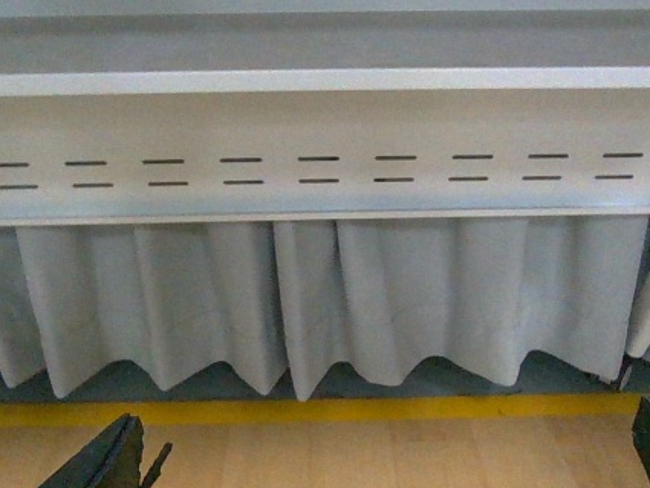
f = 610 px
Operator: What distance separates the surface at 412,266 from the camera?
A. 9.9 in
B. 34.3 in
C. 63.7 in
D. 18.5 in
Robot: B
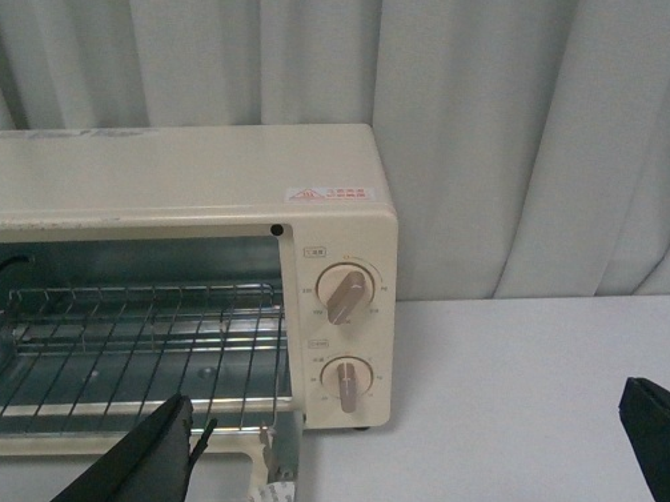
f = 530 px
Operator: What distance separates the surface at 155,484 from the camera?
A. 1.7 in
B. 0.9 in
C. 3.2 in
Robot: C
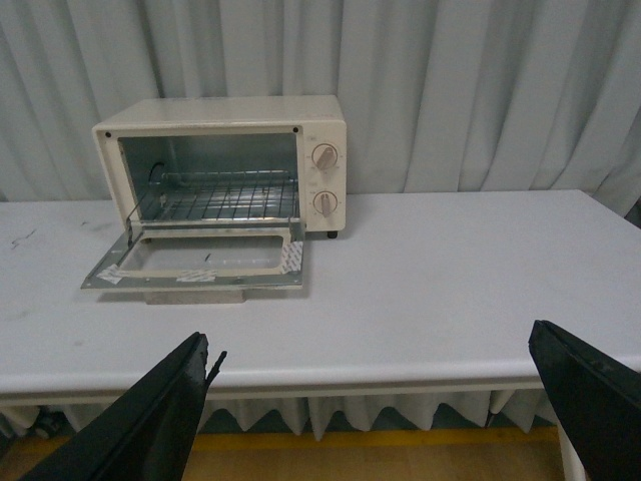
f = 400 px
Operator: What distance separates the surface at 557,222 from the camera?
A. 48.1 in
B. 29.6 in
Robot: B
